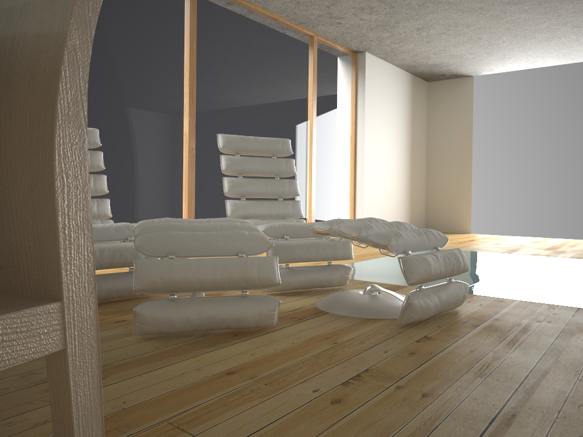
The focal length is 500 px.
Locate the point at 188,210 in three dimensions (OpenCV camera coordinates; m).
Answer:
(-0.90, 0.06, 4.37)

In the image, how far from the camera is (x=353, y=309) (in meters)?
2.34

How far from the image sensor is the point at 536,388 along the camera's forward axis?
1453 mm

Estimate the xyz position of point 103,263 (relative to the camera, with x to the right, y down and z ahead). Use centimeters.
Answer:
(-91, 29, 244)

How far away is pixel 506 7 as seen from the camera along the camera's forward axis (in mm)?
5009

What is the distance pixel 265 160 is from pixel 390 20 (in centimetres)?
282

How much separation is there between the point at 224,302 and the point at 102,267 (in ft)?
2.67

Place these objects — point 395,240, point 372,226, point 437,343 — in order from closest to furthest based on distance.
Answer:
point 437,343 → point 395,240 → point 372,226

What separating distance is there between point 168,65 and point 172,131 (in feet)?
1.79

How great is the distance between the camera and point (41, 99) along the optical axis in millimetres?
504

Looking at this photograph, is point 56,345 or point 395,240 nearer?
point 56,345

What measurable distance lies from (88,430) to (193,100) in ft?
13.4

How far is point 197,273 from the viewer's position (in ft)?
6.28

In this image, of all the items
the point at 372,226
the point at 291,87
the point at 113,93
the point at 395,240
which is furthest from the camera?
the point at 291,87

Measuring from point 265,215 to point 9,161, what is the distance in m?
2.86

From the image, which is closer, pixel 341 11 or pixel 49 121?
pixel 49 121

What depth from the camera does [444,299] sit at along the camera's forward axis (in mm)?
2260

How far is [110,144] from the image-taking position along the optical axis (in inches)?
149

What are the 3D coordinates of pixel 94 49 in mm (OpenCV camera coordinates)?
(-1428, -1115, 3662)

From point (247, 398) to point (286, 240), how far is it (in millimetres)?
1470

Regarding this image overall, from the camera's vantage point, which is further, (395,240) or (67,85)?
(395,240)

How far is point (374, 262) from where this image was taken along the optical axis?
14.0 ft

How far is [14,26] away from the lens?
0.55m
